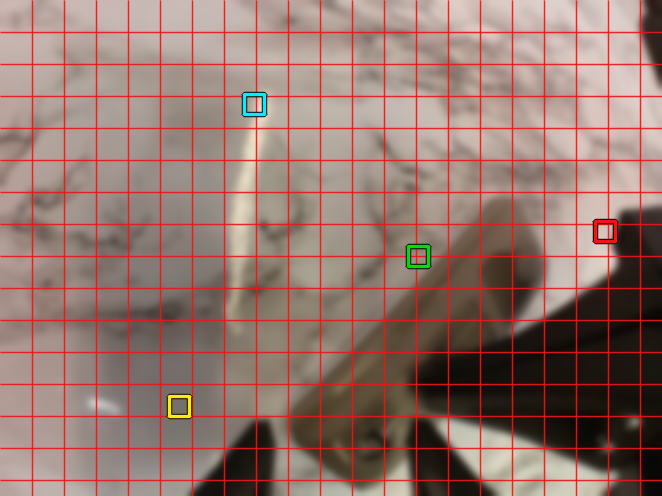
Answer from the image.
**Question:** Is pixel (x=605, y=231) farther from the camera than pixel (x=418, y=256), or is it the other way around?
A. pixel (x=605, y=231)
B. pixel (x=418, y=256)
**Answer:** A

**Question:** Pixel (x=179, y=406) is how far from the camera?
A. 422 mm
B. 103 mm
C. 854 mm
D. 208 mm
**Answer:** B

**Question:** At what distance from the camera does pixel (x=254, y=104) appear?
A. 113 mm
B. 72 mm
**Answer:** A

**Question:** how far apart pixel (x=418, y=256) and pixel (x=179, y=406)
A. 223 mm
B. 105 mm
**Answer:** B

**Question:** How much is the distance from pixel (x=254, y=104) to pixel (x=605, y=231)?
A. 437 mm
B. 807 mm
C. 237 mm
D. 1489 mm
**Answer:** C

